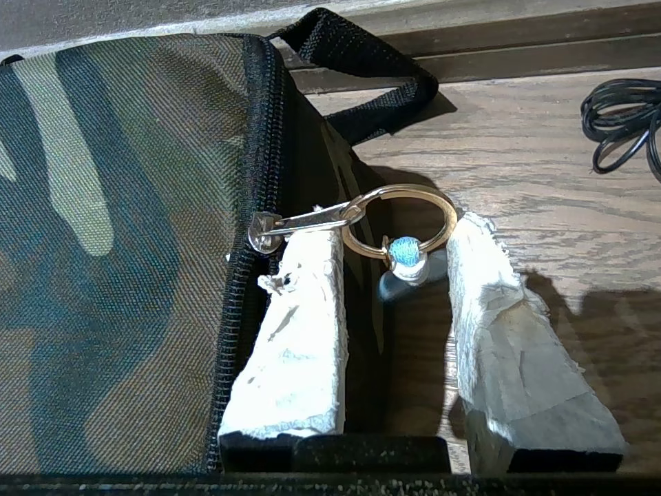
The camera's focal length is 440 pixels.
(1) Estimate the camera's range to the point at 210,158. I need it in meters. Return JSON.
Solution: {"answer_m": 0.16}
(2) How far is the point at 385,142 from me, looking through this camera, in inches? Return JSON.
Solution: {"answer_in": 13}
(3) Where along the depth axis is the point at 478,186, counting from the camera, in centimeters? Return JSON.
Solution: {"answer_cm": 29}
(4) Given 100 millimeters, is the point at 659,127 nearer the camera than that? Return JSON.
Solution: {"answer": false}
